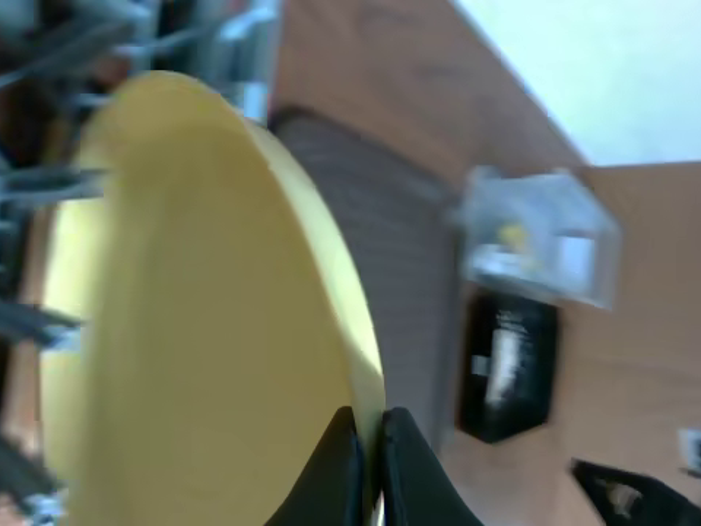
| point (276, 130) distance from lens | 0.331 meters |
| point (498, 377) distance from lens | 0.650 meters |
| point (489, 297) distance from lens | 0.615 meters |
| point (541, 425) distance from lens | 0.725 meters |
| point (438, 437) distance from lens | 0.543 meters |
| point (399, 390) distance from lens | 0.468 meters |
